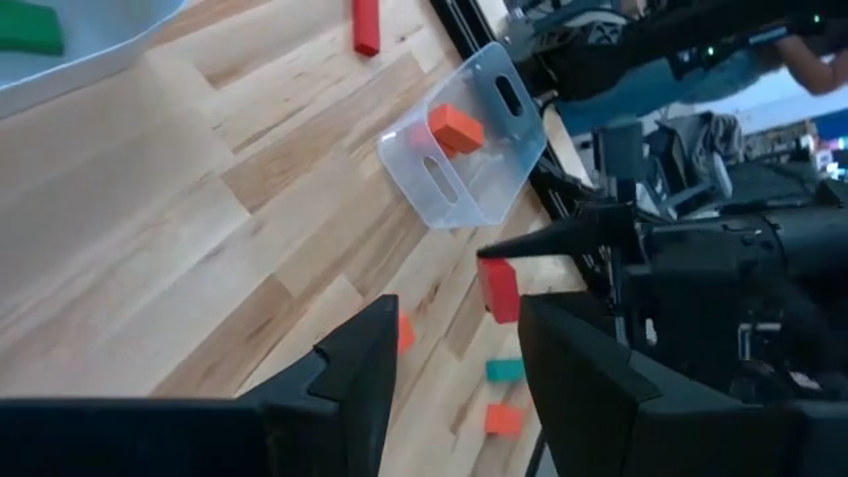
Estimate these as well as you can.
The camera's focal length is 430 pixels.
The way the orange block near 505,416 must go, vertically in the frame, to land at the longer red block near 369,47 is up.
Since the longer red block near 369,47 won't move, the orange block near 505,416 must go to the left in the image to meet it.
